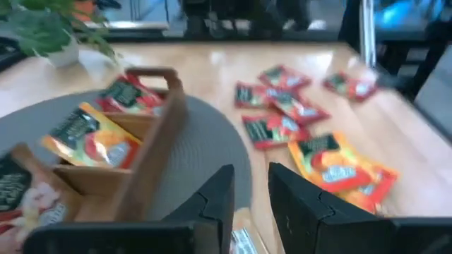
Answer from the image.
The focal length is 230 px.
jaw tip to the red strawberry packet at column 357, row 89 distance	0.343 meters
